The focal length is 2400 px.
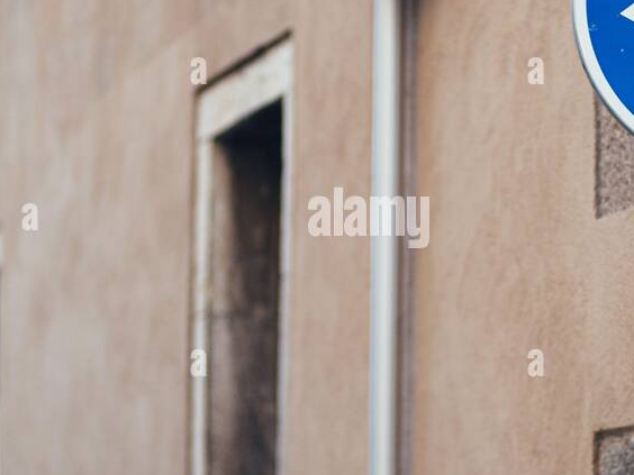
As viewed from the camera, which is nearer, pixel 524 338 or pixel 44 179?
pixel 524 338

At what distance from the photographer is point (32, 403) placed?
36.9ft

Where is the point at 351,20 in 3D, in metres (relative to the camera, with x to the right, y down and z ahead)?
(0.11, -0.68, 7.57)

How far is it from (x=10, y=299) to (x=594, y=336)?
633cm

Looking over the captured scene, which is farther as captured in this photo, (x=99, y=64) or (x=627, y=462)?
(x=99, y=64)

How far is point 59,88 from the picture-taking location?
11.1m

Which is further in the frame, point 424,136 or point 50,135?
point 50,135

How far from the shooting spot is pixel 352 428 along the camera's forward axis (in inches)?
291

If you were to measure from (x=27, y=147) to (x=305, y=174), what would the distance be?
3.90 m

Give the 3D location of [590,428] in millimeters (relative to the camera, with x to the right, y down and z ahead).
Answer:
(668, 466, 5829)

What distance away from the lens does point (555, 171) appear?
610 centimetres

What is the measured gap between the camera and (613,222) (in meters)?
5.76

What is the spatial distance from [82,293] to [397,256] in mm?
3681

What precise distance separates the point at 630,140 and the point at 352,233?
1.84 m

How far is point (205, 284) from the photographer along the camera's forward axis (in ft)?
29.1

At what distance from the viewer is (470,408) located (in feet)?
21.5

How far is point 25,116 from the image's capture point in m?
11.7

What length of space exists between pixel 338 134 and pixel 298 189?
422mm

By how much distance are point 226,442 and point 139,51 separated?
1922 millimetres

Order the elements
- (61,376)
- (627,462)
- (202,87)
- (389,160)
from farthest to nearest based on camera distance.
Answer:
(61,376) > (202,87) > (389,160) > (627,462)

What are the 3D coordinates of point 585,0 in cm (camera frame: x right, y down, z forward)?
(51, -45, 459)

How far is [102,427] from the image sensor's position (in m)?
10.0

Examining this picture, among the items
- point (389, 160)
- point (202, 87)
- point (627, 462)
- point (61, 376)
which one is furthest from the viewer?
point (61, 376)
